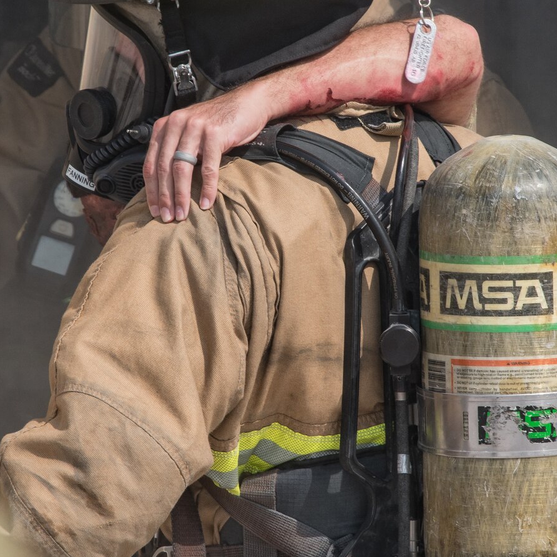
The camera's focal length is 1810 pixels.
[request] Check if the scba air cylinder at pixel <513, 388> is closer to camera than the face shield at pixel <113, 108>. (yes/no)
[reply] yes
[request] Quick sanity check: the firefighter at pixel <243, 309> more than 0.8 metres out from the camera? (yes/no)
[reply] yes
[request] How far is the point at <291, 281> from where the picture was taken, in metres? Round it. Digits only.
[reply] 1.54
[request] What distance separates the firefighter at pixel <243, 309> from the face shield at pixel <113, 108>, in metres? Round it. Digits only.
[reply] 0.31
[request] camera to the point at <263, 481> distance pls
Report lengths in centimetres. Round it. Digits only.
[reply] 158
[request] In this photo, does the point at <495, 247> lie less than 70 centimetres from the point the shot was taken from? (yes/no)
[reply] no
